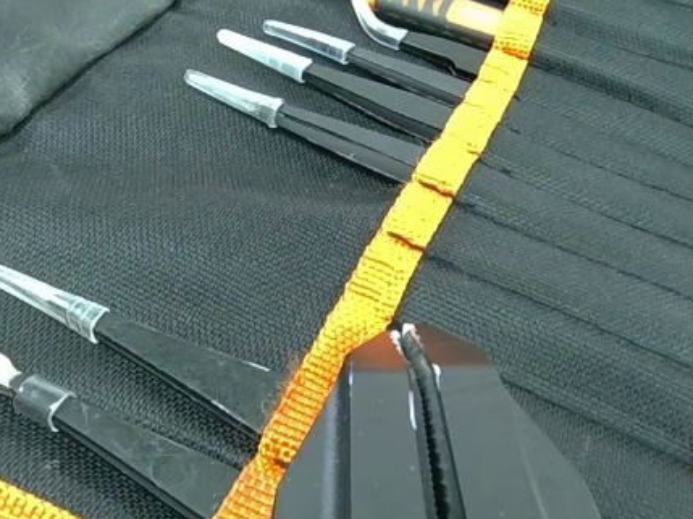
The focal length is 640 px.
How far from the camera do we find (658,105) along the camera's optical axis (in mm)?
158

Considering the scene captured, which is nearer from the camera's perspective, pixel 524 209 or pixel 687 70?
pixel 524 209

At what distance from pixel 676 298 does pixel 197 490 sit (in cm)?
8.9

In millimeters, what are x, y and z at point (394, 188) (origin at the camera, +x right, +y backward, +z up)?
(10, -134, 15)

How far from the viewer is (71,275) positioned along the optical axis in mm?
115

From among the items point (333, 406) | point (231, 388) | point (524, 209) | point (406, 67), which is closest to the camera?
point (333, 406)

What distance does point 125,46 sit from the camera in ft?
0.533

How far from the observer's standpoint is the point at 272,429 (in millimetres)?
95

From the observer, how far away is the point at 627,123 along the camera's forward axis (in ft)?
0.509

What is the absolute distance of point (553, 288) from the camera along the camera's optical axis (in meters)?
0.119

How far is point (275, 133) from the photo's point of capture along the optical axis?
142 mm

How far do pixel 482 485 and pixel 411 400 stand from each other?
14 millimetres

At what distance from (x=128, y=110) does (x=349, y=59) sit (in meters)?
0.055

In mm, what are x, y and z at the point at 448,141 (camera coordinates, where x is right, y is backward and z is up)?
(22, -142, 26)

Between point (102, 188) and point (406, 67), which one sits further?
point (406, 67)

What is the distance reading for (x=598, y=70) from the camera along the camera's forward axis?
16.2cm

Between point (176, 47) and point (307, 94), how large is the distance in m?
0.037

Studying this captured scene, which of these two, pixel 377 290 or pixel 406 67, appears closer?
pixel 377 290

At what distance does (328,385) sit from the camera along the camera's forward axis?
0.102 meters

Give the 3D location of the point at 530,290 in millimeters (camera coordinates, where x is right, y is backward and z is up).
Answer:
(34, -119, -6)

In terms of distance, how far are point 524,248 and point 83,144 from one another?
0.095 m

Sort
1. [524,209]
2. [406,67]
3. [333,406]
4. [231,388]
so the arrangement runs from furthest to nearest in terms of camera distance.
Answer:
[406,67] → [524,209] → [231,388] → [333,406]
